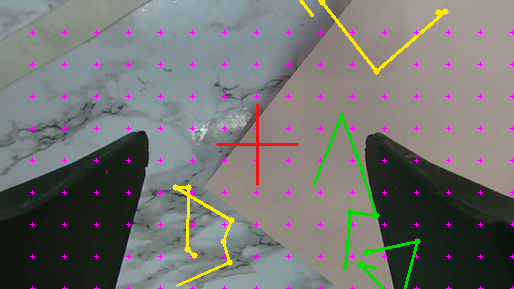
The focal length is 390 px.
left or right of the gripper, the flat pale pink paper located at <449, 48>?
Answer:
right
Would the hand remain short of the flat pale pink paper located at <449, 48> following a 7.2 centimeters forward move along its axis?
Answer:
yes
